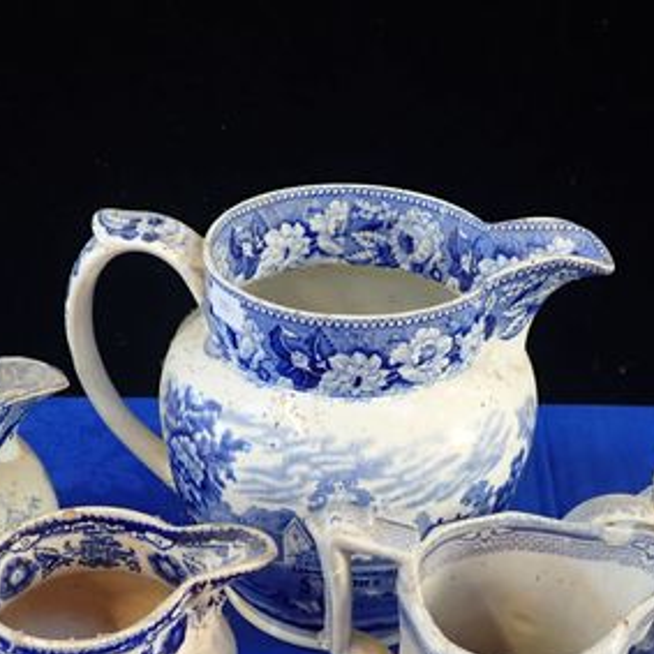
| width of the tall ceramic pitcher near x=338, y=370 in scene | 9.8 inches. |
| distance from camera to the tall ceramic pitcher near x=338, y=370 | 39.1 inches. |
